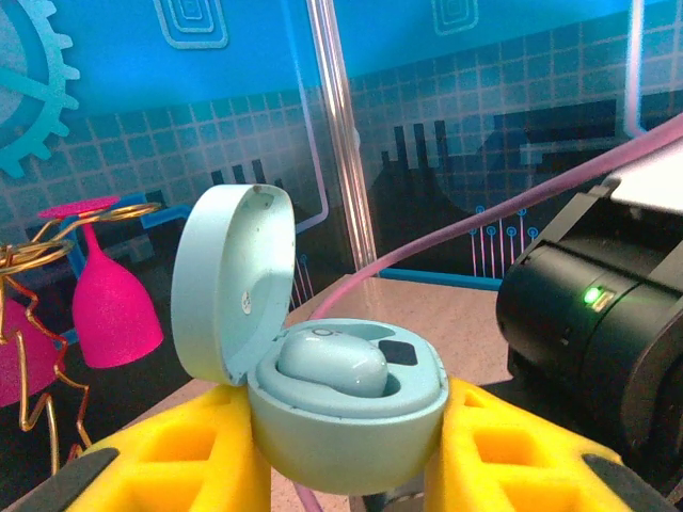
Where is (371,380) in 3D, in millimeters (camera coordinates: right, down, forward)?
(5, 22, 73)

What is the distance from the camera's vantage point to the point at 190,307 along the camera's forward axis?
0.065 meters

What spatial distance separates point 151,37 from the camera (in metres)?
0.571

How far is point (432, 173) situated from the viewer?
79.6 centimetres

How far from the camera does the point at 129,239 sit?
569 mm

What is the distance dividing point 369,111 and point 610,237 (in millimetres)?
736

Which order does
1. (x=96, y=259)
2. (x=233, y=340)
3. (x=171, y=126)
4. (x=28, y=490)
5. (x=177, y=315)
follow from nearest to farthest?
(x=177, y=315), (x=233, y=340), (x=96, y=259), (x=28, y=490), (x=171, y=126)

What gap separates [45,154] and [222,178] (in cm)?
24.6

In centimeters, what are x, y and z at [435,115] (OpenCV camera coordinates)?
(17.1, -25.3, 75.0)

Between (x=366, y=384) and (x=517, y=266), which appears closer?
(x=366, y=384)

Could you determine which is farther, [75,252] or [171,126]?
[171,126]

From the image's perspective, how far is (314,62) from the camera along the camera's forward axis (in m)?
0.811

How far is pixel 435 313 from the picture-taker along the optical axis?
2.311ft

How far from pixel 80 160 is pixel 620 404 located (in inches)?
23.31

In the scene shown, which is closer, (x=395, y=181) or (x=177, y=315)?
(x=177, y=315)

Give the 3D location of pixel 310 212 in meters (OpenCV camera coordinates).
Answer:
(-0.063, -0.086, 0.838)

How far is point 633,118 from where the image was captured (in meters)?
0.579

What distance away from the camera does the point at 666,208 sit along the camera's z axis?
132mm

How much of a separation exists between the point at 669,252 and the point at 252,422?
0.130 m

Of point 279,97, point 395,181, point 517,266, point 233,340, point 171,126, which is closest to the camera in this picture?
point 233,340

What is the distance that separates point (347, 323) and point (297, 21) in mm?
808

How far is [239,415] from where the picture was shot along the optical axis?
72 mm

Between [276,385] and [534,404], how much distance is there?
129mm
